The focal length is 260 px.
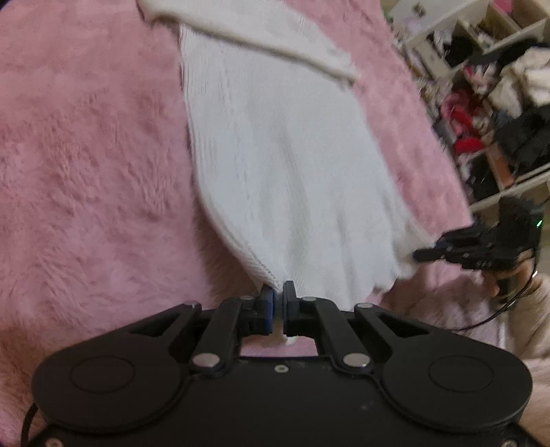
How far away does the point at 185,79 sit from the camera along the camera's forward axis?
21.0 centimetres

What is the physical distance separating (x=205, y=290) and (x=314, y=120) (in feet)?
0.805

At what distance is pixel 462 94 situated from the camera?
1.606 meters

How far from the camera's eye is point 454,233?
28.7 centimetres

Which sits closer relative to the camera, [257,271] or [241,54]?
[257,271]

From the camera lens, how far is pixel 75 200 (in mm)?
131

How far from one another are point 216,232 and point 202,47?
0.223 m

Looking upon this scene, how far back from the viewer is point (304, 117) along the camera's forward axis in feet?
0.991

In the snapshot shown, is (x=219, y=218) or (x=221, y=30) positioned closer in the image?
(x=219, y=218)

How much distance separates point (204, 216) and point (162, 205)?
0.111ft

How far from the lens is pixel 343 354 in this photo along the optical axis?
64 millimetres

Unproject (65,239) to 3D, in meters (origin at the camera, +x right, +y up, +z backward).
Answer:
(-0.144, -0.010, -0.122)

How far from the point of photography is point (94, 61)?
0.496 ft

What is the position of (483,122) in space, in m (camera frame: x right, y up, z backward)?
(1.606, 0.818, -1.484)

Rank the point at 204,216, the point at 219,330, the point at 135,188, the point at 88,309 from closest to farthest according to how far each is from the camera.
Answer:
the point at 219,330
the point at 88,309
the point at 135,188
the point at 204,216

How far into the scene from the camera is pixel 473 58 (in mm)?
1436

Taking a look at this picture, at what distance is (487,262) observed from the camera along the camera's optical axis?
23.1cm

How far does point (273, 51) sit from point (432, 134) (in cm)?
60.1

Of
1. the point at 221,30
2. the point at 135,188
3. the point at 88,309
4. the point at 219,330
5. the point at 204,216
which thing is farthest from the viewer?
the point at 221,30

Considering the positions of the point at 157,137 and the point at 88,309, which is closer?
the point at 88,309

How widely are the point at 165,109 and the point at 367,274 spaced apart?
0.264m

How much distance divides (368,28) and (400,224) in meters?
0.905

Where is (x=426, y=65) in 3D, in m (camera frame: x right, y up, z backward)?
(1.359, 1.513, -1.833)
